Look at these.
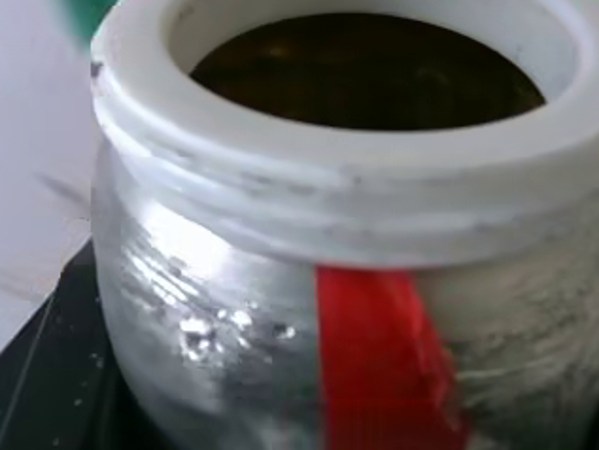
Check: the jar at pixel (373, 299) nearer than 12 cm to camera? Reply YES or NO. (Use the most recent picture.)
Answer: YES
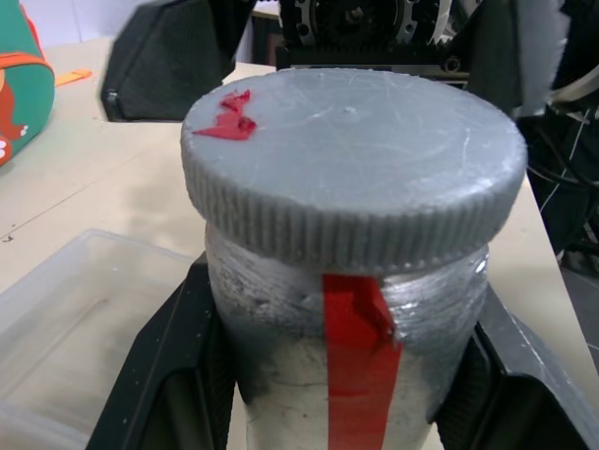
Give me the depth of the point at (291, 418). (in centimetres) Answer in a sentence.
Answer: The point at (291, 418) sits about 6.5 cm away.
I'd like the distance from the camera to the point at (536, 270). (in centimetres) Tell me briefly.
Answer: Roughly 30.3 cm from the viewpoint.
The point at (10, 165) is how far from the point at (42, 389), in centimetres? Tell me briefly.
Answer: ~26.3 cm
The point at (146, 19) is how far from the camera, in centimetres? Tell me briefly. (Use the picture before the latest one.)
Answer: About 6.0 cm.
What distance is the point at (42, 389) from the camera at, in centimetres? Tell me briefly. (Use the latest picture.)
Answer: Roughly 18.3 cm from the viewpoint.
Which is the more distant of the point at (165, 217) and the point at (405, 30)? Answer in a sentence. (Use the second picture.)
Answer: I think the point at (165, 217).
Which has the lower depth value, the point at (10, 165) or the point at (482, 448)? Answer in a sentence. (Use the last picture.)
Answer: The point at (482, 448) is nearer.
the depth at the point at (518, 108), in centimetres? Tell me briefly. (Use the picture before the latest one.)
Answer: Roughly 6.8 cm from the viewpoint.
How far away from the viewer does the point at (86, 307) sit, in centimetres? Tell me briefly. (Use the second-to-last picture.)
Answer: Around 7.1 cm.
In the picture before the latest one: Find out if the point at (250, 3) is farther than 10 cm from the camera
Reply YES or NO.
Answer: NO
